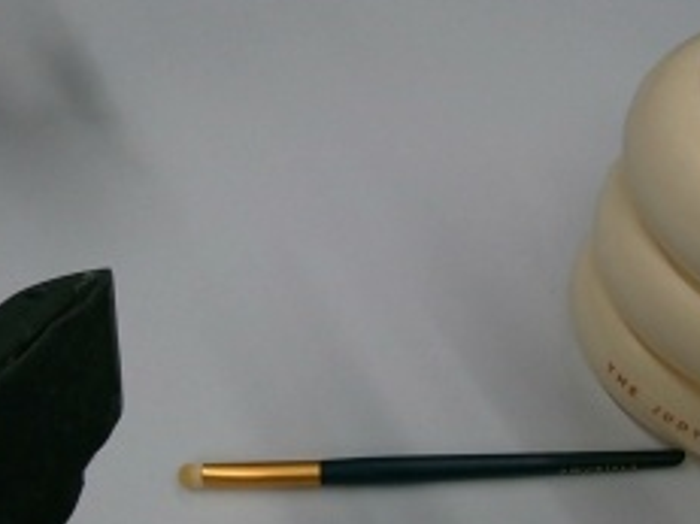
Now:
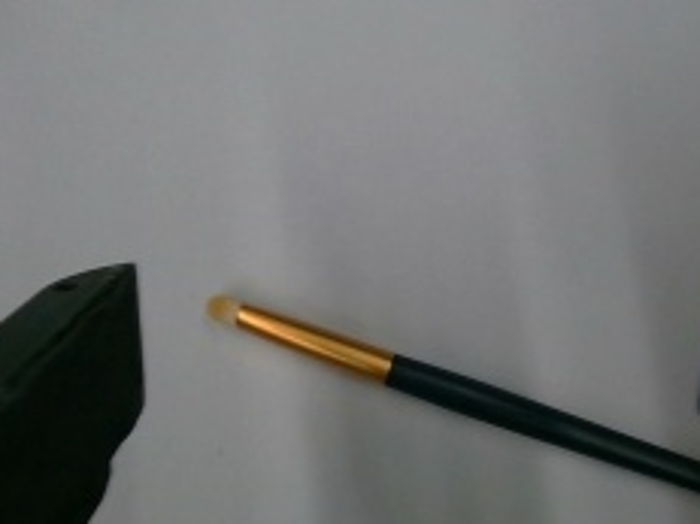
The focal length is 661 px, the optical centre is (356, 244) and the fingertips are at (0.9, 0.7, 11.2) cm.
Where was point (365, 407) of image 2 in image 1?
[308, 508]
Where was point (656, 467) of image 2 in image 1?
[526, 466]
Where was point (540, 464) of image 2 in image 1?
[450, 498]
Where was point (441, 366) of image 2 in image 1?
[356, 458]
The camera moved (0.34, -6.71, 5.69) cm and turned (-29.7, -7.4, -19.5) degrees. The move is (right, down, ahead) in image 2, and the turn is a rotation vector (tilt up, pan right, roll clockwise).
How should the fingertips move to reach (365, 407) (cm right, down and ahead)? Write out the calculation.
Match in image 1: (308, 508)
Lens distortion: small
Without the rotation = (308, 508) rotated by (29.7, 7.4, 19.5) degrees = (371, 143)
Shift in y = 143 - 407 = -264 px
Pixels from centre = 143 - 244 = -101 px
Depth = (focal length × move down - pixels from centre × move ahead) / shift = (661 × (-6.71) - (-101) × 5.69) / (-264) = (-4435.31 - (-574.69)) / (-264) = -3860.62 / (-264) = 14.6 cm
Right of the camera = (x - centre x) × depth / focal length = (365 - 356) × 14.6 / 661 = 0.2 cm
Down from the camera = (y - centre y) × depth / focal length = (407 - 244) × 14.6 / 661 = 3.6 cm
From the fingertips = (right, down, depth) - fingertips = (0.2, 3.6, 14.6) - (0.9, 0.7, 11.2) = (-0.7, 2.9, 3.4) cm
Between the fingers? no
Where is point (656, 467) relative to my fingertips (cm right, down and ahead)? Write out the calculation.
Match in image 1: (526, 466)
Lens distortion: small
Without the rotation = (526, 466) rotated by (29.7, 7.4, 19.5) degrees = (583, 180)
Shift in y = 180 - 467 = -287 px
Pixels from centre = 180 - 244 = -64 px
Depth = (focal length × move down - pixels from centre × move ahead) / shift = (661 × (-6.71) - (-64) × 5.69) / (-287) = (-4435.31 - (-364.16)) / (-287) = -4071.15 / (-287) = 14.2 cm
Right of the camera = (x - centre x) × depth / focal length = (656 - 356) × 14.2 / 661 = 6.4 cm
Down from the camera = (y - centre y) × depth / focal length = (467 - 244) × 14.2 / 661 = 4.8 cm
From the fingertips = (right, down, depth) - fingertips = (6.4, 4.8, 14.2) - (0.9, 0.7, 11.2) = (5.5, 4.1, 3.0) cm
Between the fingers? no
